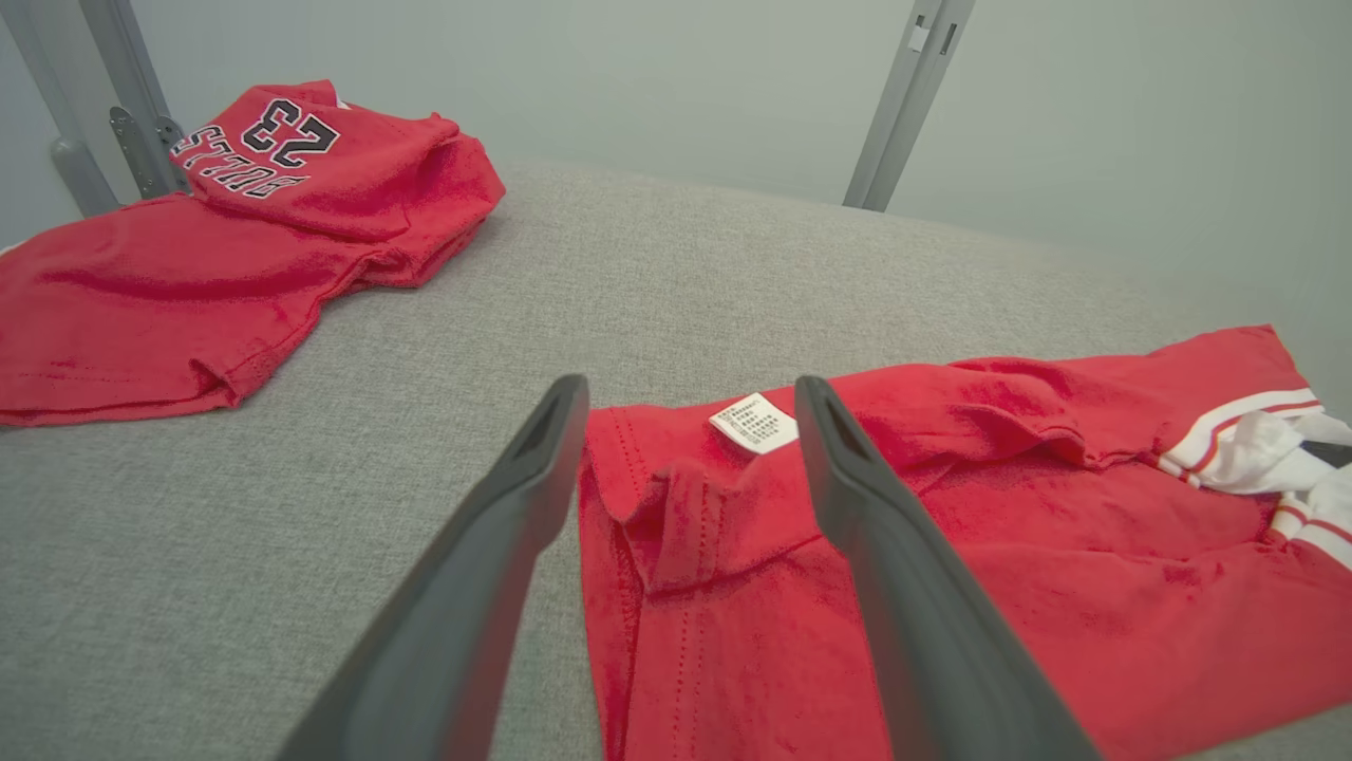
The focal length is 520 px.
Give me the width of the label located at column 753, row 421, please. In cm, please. around 2.4 cm
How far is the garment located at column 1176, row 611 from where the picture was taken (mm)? around 165 mm
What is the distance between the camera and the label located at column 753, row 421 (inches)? around 7.4 in
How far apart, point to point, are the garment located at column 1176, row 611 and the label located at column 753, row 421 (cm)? around 15.5 cm
